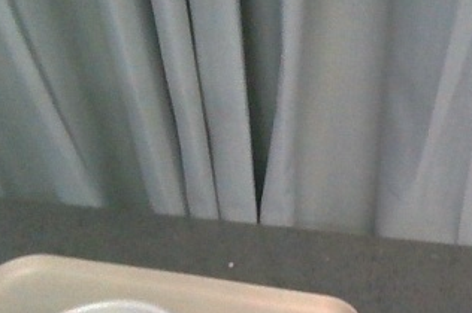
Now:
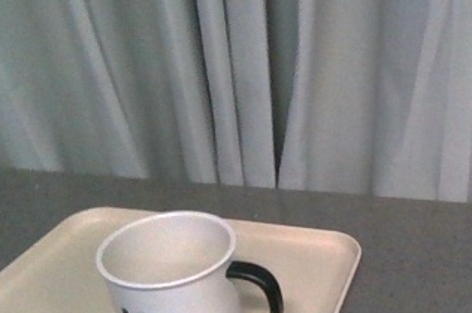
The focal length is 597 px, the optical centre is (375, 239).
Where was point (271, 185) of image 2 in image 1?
[251, 219]
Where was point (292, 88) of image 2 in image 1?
[275, 106]
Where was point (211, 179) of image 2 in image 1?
[178, 210]
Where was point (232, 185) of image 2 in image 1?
[203, 219]
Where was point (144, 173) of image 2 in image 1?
[96, 200]
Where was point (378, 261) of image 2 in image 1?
out of view
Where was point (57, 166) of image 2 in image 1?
out of view
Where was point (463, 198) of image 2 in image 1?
out of view
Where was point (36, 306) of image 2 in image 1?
out of view
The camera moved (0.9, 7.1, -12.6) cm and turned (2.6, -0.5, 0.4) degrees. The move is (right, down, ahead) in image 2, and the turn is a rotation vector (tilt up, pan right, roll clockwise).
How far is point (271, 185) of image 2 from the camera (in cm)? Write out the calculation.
Same point in image 1: (251, 219)
Lens distortion: small
Without the rotation = (251, 219) rotated by (-2.6, 0.5, -0.4) degrees = (256, 247)
Parallax in y = 247 - 185 = 62 px
Pixels from centre = 247 - 239 = 8 px
Depth = (focal length * move down - pixels from centre * move ahead) / parallax = (597 * 7.1 - 8 * (-12.6)) / 62 = (4238.7 - (-100.8)) / 62 = 4339.5 / 62 = 70.0 cm
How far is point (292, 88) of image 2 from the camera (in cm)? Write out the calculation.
Same point in image 1: (275, 106)
Lens distortion: small
Without the rotation = (275, 106) rotated by (-2.6, 0.5, -0.4) degrees = (280, 135)
Parallax in y = 135 - 88 = 47 px
Pixels from centre = 135 - 239 = -104 px
Depth = (focal length * move down - pixels from centre * move ahead) / parallax = (597 * 7.1 - (-104) * (-12.6)) / 47 = (4238.7 - 1310.4) / 47 = 2928.3 / 47 = 62.3 cm
